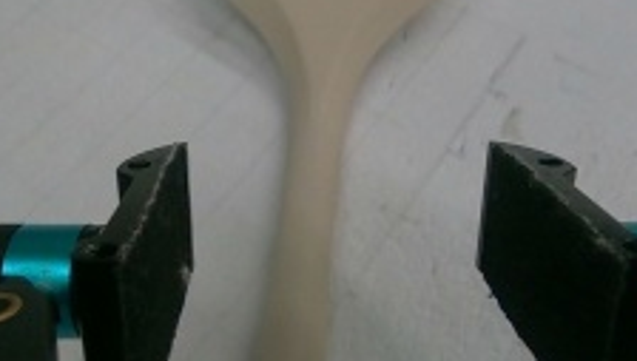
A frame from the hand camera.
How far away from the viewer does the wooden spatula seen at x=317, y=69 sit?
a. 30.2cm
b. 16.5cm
b
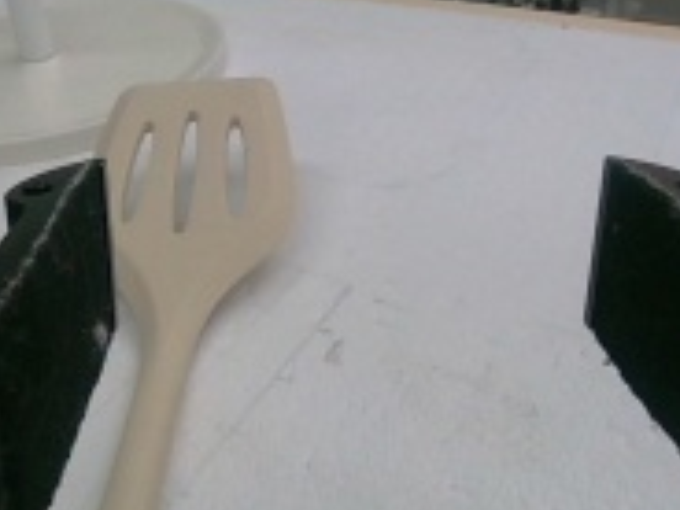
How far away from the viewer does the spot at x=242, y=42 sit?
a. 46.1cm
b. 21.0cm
a
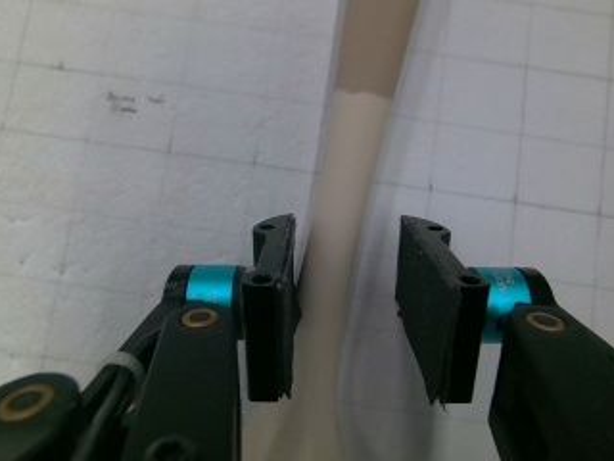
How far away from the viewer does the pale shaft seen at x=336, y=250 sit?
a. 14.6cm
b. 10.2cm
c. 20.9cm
b
